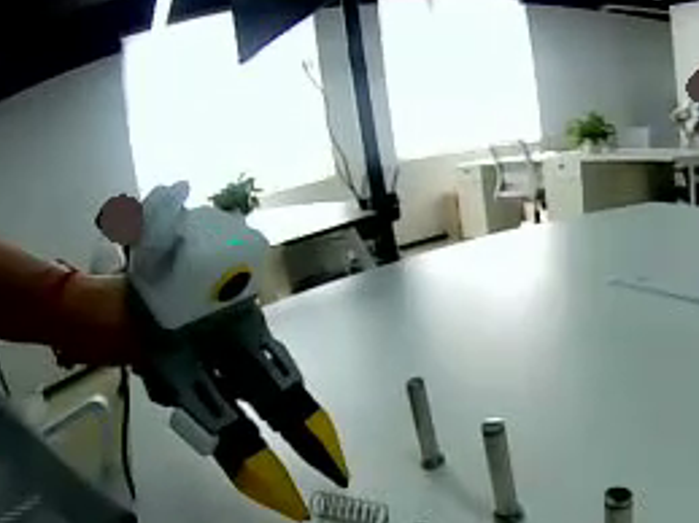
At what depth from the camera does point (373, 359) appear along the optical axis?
56.2cm

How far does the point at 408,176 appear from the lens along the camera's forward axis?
498.1 centimetres

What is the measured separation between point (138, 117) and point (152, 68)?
1.252 feet

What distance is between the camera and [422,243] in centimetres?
511.2

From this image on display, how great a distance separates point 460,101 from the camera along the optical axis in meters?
5.04

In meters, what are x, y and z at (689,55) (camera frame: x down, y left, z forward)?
(-2.389, -3.150, 4.951)

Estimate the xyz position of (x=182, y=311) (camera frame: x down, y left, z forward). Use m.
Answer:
(0.021, 0.092, 0.307)

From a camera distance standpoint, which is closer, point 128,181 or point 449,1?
point 128,181

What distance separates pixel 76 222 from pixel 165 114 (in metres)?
0.99

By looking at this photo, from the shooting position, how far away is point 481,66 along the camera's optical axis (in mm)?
5069

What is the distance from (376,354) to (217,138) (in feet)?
13.48

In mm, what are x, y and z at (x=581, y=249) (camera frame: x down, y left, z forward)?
(-29, -360, 859)

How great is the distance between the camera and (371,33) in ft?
15.59

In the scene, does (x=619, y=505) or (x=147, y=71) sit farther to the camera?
(x=147, y=71)

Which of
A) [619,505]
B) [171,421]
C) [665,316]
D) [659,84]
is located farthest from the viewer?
[659,84]

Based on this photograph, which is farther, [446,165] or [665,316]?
[446,165]

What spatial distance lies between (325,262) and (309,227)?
186.3 centimetres

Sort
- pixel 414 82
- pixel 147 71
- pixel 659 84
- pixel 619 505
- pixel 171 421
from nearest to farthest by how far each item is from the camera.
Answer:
pixel 619 505 < pixel 171 421 < pixel 147 71 < pixel 414 82 < pixel 659 84

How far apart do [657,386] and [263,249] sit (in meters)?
0.29

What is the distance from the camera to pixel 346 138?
4.71 m

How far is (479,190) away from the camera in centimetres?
471.5

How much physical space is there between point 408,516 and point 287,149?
4.46 metres

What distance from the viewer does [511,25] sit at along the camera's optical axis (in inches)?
201.61
